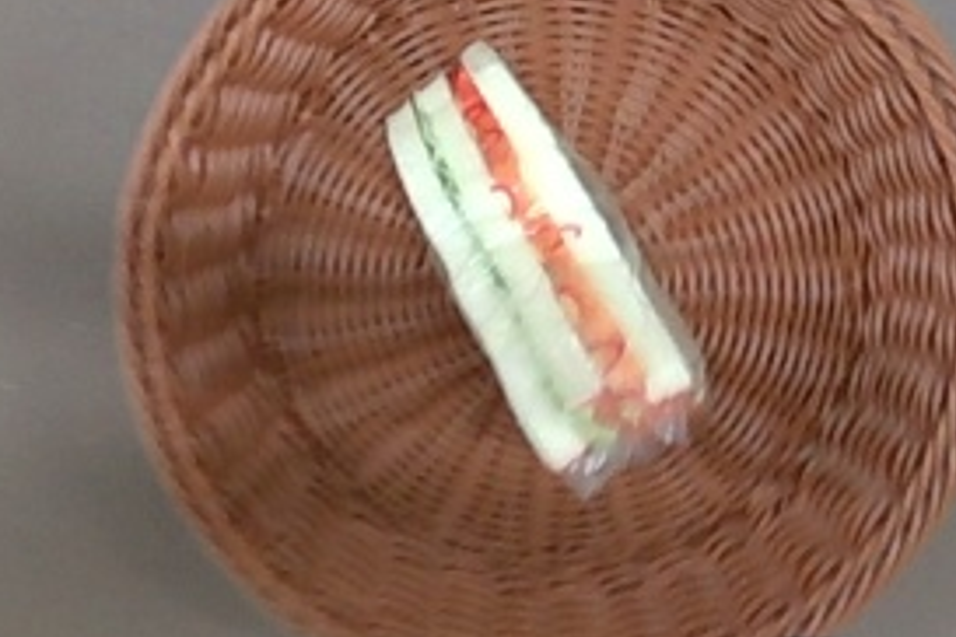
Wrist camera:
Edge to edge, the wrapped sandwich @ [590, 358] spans 2.0 inches.
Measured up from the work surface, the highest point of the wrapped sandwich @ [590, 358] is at 5.3 inches.
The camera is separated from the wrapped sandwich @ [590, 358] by 15.1 inches.
